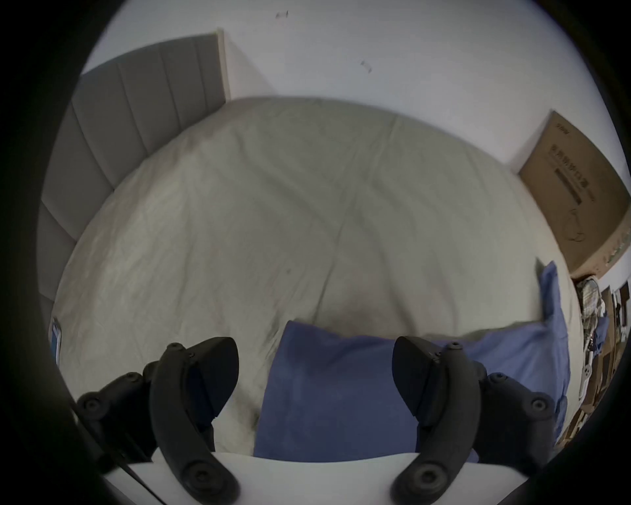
<question>Which is the more distant of the surface at (265, 243) and the surface at (383, 190)?</question>
<answer>the surface at (383, 190)</answer>
<question>What's the z-distance of the surface at (405, 257) from the camera? Measure in mm.</question>
<answer>201 millimeters</answer>
<question>Any idea how far the surface at (271, 245) is from the surface at (383, 190)? Measure in mm.</question>
<answer>185 millimeters</answer>
<question>Tell me how far into the scene the surface at (343, 209) sits, measured from the camera. Measure in mm.</question>
<answer>233 millimeters</answer>
<question>what is distance of the surface at (191, 210) to the camera
Measure in mm.</question>
<answer>223 millimeters</answer>
<question>Q: distance between the surface at (265, 243) and the surface at (191, 210)? Measure in mm.</question>
<answer>133 millimeters</answer>
<question>Of the surface at (271, 245) and the surface at (200, 185), which one is farther from the camera?</question>
<answer>the surface at (200, 185)</answer>
